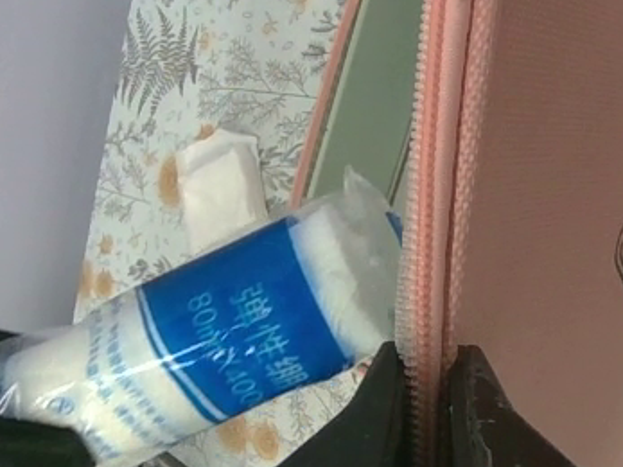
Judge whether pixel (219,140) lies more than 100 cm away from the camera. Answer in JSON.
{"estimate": false}
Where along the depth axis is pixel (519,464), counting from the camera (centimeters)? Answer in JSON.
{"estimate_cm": 8.4}
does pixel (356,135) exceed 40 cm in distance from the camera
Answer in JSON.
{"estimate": true}
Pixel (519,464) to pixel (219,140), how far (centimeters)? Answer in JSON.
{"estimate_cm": 58.8}
